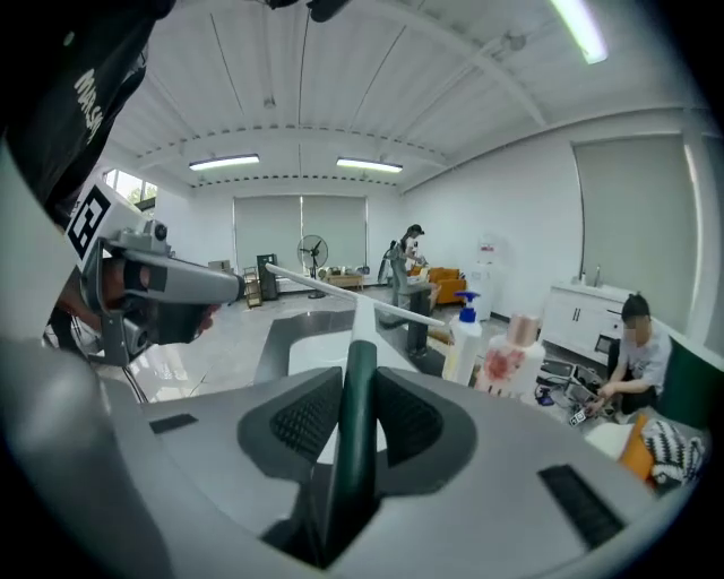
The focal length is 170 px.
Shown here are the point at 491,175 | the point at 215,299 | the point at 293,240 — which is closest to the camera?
the point at 215,299

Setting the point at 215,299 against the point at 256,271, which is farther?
the point at 256,271

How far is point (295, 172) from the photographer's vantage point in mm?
3223

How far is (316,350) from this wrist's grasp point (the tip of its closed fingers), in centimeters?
41.6

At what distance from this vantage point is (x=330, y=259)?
169.29 inches

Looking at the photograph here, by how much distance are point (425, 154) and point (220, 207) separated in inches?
182.33

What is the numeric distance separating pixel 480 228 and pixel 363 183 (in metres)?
3.077

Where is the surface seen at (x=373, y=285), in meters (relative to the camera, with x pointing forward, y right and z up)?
(4.669, 0.302, 0.014)

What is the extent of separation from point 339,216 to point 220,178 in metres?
3.006

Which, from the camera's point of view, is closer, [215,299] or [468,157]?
[215,299]

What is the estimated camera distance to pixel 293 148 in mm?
2295

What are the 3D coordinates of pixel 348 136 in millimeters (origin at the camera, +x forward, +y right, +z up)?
(2002, -204, 2190)

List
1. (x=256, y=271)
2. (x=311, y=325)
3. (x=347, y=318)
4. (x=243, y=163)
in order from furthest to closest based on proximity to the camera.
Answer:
1. (x=256, y=271)
2. (x=243, y=163)
3. (x=347, y=318)
4. (x=311, y=325)

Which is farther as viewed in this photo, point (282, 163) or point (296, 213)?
point (296, 213)

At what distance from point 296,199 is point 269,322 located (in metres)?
3.054

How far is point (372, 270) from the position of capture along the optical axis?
459.2cm

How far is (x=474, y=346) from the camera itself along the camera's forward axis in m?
0.257

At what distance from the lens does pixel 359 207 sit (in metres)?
4.254

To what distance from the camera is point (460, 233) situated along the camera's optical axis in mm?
2802

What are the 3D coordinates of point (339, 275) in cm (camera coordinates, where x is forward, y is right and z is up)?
(409.9, -56.0, 26.0)

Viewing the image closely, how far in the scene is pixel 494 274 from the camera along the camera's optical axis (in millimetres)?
2169

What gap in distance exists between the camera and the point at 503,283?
2123mm

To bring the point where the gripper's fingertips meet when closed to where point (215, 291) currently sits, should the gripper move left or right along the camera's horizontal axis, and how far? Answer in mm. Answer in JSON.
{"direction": "left", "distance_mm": 124}

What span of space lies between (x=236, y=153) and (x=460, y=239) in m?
4.242

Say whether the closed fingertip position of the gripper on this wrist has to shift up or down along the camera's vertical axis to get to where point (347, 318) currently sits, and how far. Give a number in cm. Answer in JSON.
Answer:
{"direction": "down", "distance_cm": 8.9}

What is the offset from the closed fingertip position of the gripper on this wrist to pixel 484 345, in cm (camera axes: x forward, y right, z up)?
(153.1, 139.6, -62.7)

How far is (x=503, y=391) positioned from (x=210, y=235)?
5099 millimetres
